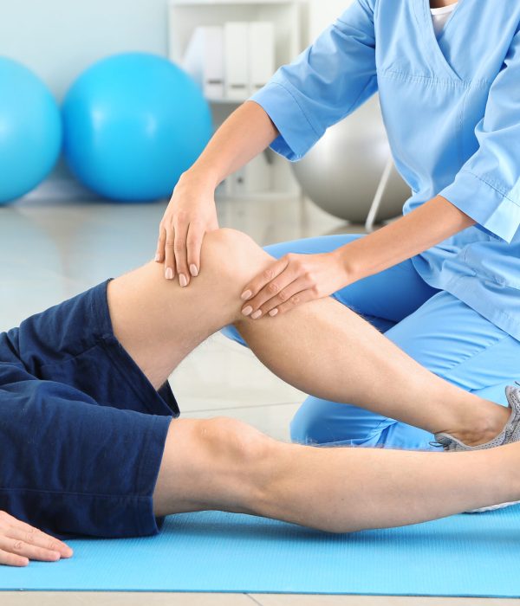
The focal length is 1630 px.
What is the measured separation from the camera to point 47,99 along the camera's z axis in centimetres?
751

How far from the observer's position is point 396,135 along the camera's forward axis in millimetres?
2539

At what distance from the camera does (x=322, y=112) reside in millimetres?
2685

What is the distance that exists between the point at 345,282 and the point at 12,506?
1.86 feet

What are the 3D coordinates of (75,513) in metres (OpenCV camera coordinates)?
(-0.20, 0.23, 1.79)

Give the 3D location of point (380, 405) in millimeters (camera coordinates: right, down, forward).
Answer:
(150, 128, 2029)

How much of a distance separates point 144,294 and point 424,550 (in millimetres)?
481

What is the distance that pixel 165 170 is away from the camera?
7621 millimetres

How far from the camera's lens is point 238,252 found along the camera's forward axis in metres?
2.01

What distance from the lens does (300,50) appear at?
27.7 ft

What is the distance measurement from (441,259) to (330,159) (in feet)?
12.3

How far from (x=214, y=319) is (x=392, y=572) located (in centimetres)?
45

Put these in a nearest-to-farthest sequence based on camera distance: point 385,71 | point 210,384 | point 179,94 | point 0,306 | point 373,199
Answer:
point 385,71 < point 210,384 < point 0,306 < point 373,199 < point 179,94

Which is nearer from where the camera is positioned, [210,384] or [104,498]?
[104,498]

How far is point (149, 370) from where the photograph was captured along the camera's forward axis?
2.07m

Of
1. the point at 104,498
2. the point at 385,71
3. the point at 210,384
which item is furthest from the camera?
the point at 210,384

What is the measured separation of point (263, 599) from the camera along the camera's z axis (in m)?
1.63

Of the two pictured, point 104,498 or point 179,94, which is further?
point 179,94

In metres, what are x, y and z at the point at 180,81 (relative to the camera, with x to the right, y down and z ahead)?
(-0.37, -1.04, 7.64)

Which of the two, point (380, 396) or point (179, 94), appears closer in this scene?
point (380, 396)

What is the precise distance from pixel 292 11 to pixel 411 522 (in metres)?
6.67

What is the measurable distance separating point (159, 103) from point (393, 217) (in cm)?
138

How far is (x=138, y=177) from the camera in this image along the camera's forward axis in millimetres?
7603
